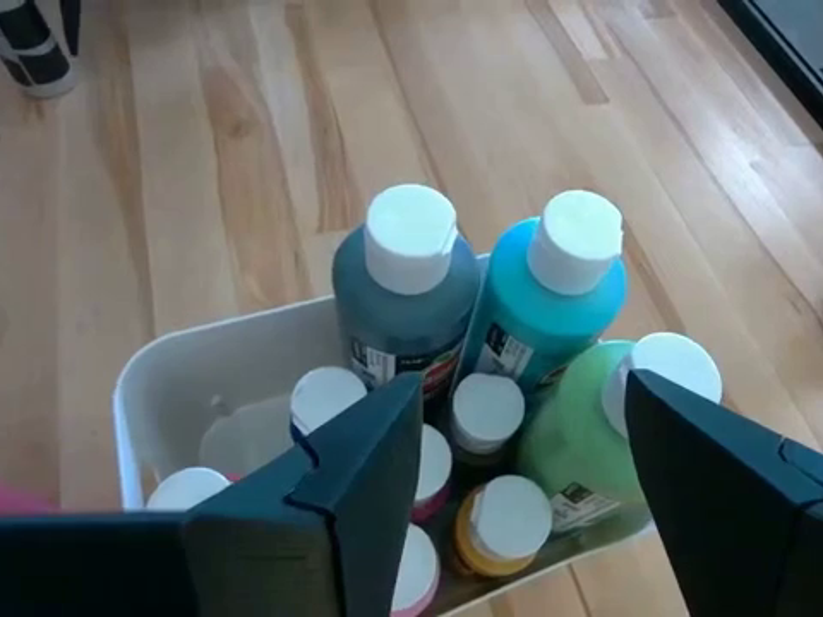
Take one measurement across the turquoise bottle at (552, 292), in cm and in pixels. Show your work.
True size ≈ 4.6 cm
Edge pixels: (487, 273), (615, 312)
Size in the image = √((615 - 487)² + (312 - 273)²) = 134 px
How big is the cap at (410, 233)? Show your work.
True size ≈ 3.3 cm
Edge pixels: (410, 184), (410, 293)
Size in the image = 293 - 184 = 109 px
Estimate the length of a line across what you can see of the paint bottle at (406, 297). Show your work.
True size ≈ 4.7 cm
Edge pixels: (332, 276), (471, 316)
Size in the image = √((471 - 332)² + (316 - 276)²) = 145 px
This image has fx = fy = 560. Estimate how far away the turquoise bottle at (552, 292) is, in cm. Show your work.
Distance = focal length · true size / size in the image = 560 · 4.6 / 134 = 19.2 cm
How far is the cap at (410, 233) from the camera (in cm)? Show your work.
Distance = focal length · true size / size in the image = 560 · 3.3 / 109 = 17.0 cm
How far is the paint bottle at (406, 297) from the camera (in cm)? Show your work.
Distance = focal length · true size / size in the image = 560 · 4.7 / 145 = 18.2 cm
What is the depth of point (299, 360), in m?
0.27
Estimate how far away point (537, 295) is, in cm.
18.7
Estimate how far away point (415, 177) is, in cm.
38.9
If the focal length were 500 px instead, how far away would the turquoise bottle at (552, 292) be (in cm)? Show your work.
Distance = focal length · true size / size in the image = 500 · 4.6 / 134 = 17.2 cm
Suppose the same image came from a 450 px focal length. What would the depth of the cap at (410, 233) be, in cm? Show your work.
Distance = focal length · true size / size in the image = 450 · 3.3 / 109 = 13.6 cm
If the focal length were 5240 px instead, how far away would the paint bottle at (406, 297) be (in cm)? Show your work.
Distance = focal length · true size / size in the image = 5240 · 4.7 / 145 = 169.8 cm
